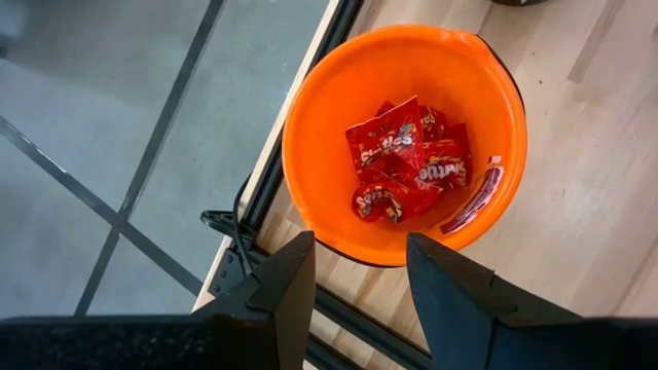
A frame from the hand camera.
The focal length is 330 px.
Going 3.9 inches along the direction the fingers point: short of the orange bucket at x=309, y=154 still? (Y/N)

Y.

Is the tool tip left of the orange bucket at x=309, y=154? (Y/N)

N.

